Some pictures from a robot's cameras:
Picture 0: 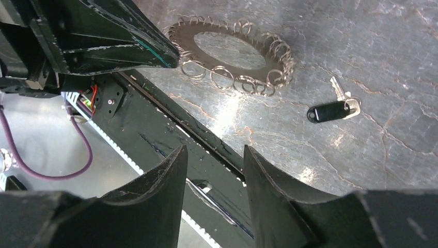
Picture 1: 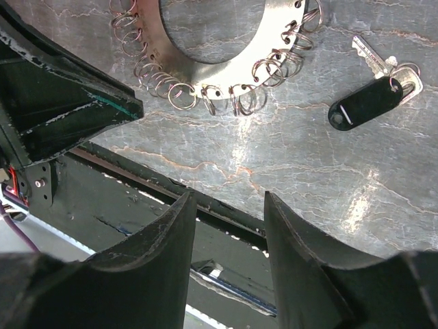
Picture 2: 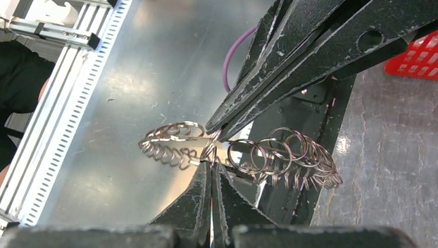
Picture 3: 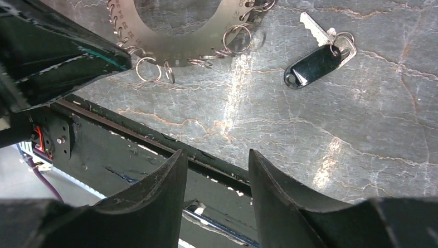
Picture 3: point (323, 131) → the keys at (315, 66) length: 58 mm.
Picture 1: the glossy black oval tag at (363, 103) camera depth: 190 mm.
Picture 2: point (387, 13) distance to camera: 109 mm.
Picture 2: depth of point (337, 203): 482 mm.
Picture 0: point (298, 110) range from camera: 290 mm.
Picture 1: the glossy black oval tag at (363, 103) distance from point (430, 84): 39 mm.
